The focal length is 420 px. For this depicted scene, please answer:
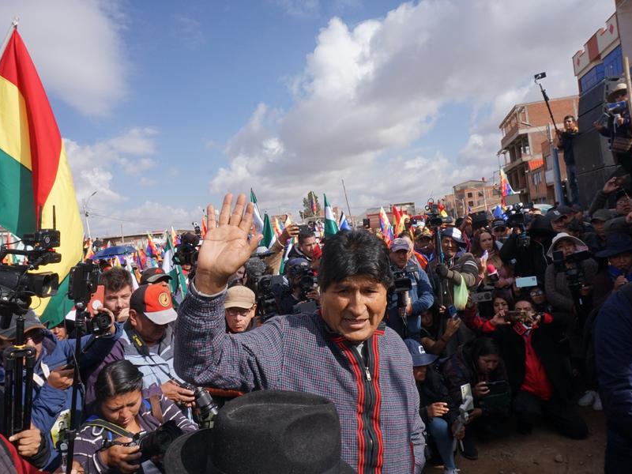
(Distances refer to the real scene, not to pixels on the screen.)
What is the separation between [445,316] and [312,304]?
8.80ft

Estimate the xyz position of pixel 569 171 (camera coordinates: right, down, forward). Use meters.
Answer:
(5.88, -1.52, 9.55)

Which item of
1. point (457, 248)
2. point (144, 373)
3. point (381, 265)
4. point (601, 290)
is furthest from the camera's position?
point (457, 248)

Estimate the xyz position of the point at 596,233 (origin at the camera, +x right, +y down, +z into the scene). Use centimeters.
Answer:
(331, -4, 487)

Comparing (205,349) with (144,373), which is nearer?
(205,349)

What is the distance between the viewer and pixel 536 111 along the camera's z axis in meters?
47.0

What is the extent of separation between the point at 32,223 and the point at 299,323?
299 centimetres

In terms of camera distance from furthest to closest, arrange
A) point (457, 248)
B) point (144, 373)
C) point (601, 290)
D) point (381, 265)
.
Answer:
point (457, 248) > point (601, 290) > point (144, 373) > point (381, 265)

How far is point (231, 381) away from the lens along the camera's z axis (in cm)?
124

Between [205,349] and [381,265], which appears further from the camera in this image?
[381,265]

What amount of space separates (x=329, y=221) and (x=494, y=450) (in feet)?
14.2

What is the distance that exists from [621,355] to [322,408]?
1468 mm

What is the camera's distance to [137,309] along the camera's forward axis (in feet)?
9.98

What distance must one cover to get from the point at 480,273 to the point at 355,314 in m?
3.79

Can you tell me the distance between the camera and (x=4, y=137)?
3.31 m

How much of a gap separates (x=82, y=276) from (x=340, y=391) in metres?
1.71

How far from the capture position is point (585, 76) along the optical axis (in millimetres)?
24013

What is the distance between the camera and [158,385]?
281 centimetres

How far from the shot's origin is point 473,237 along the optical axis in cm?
607

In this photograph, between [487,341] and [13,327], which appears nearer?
[13,327]

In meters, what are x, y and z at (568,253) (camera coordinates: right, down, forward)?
(2.58, 0.17, 4.22)

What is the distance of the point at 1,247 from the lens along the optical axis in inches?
93.8

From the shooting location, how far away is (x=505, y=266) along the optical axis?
5161mm
